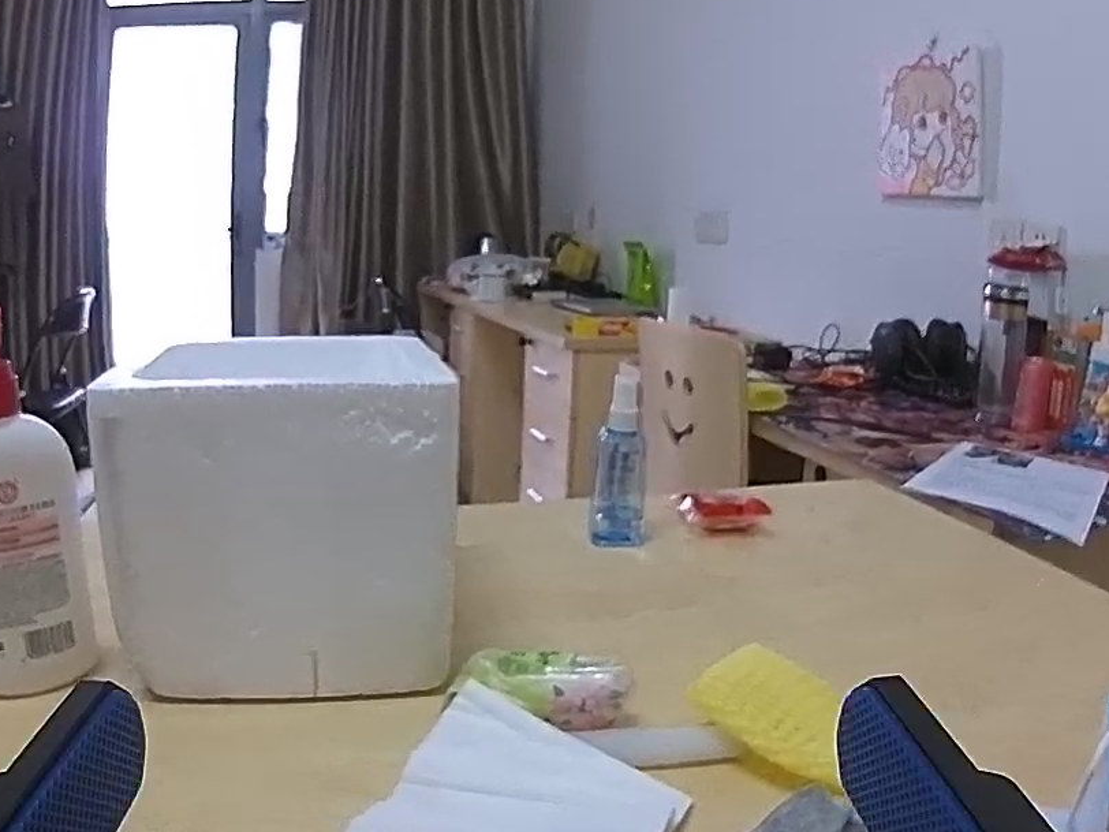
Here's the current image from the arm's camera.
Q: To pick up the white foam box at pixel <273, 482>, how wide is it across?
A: 0.168 meters
